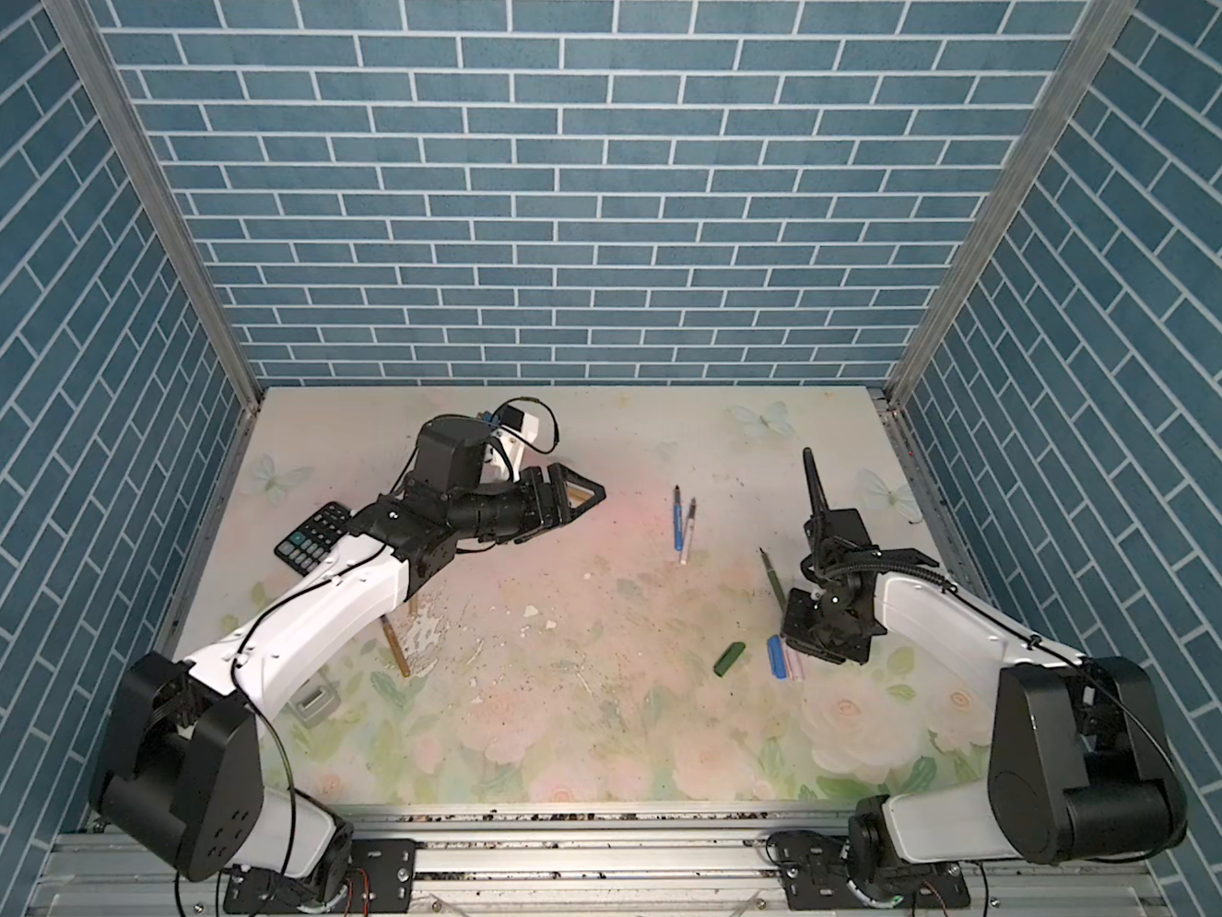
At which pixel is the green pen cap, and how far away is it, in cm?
(728, 658), 91.3 cm
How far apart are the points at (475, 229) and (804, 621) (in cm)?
71.4
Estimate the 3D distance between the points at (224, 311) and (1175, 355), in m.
1.270
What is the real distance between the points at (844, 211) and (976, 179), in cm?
17.6
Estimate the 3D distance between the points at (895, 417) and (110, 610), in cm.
130.4
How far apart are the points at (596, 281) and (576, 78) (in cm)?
30.7
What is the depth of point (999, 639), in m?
0.514
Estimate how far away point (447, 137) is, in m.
0.912
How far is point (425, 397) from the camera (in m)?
1.231
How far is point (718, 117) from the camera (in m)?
0.892
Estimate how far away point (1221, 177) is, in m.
0.672
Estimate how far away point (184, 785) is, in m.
0.421
